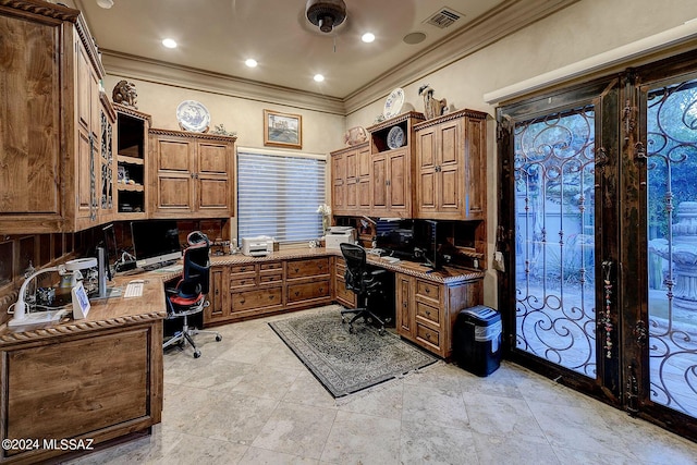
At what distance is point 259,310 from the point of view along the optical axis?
176 inches

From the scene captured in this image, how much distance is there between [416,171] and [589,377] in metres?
2.54

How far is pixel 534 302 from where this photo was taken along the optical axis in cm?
304

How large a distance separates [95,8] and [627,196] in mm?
4899

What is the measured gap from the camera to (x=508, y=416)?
7.75 feet

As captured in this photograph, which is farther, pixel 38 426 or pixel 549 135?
pixel 549 135

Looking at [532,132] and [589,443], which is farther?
[532,132]

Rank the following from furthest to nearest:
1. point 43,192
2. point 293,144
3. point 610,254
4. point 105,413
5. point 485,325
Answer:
1. point 293,144
2. point 485,325
3. point 610,254
4. point 105,413
5. point 43,192

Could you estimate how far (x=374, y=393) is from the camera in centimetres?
267

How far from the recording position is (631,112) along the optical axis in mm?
2312

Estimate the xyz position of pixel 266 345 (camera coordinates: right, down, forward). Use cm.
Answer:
(-92, 126, 361)

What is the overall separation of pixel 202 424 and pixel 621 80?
3.92 meters

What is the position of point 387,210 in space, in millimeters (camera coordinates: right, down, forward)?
(507, -285, 4246)

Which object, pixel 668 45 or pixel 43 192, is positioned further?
pixel 668 45

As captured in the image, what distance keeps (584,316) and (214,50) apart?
4819mm

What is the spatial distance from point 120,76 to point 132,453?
13.9 feet

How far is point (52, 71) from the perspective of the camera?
5.61 feet

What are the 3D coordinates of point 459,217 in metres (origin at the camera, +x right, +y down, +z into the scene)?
(1.13, -0.16, 3.31)

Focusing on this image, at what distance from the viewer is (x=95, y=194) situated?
7.52 feet

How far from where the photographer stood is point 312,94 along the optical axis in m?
5.42

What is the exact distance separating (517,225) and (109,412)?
11.6 ft

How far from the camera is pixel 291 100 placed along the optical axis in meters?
5.30

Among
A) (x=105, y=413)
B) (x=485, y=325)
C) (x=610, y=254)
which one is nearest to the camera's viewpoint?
(x=105, y=413)
